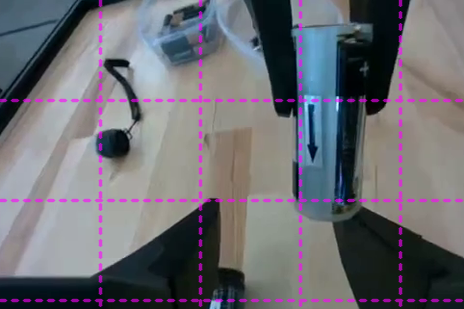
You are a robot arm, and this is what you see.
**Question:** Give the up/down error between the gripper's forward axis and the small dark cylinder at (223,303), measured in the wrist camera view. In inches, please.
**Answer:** 3.4in down

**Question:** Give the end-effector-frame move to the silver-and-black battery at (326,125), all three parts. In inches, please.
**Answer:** 0.3in to the right, then 1.4in up, then 0.9in back

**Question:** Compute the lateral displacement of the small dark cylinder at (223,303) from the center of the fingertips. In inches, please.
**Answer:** 1.0in to the left

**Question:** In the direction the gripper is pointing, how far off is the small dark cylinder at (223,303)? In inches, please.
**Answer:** 1.8in

